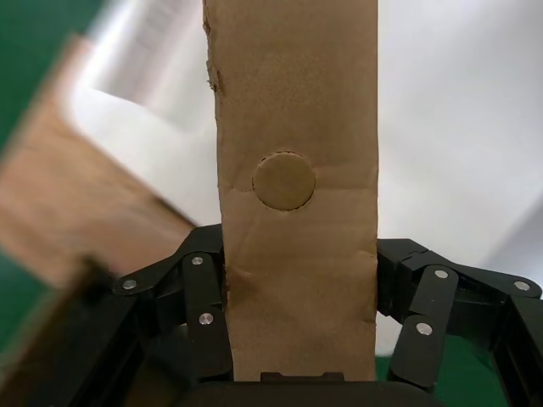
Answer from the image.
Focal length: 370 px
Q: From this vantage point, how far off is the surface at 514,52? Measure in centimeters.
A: 43.2 centimeters
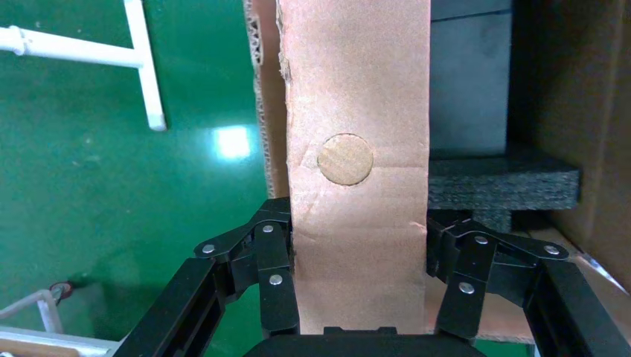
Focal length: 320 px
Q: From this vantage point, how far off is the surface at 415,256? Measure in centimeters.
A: 13.1 centimeters
